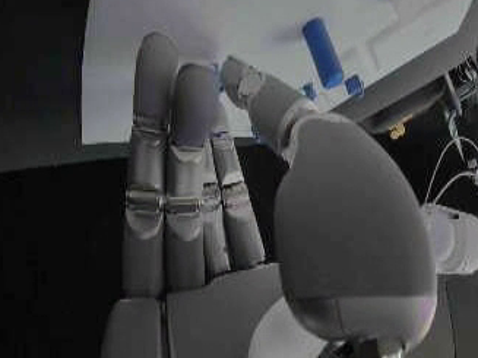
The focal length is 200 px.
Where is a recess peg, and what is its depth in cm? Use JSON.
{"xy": [320, 50], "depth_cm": 11.5}
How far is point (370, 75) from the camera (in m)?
0.275
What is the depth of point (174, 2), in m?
0.078
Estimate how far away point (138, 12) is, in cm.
7.2
